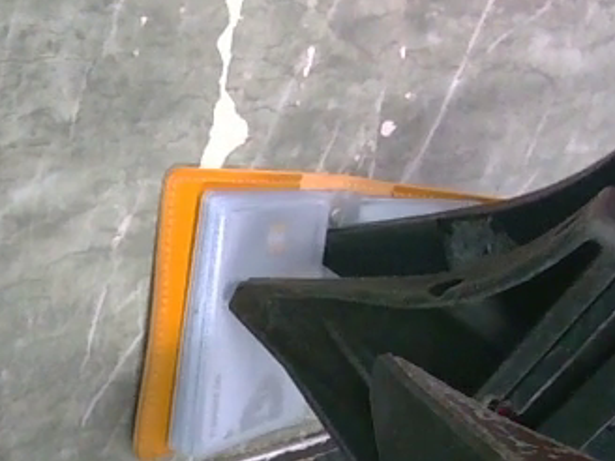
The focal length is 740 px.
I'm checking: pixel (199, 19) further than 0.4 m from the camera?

no

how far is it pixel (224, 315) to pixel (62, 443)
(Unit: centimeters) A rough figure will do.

7 cm

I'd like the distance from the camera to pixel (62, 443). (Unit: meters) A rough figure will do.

0.23 m

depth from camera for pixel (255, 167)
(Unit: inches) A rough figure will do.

10 in

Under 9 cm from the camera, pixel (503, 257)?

no

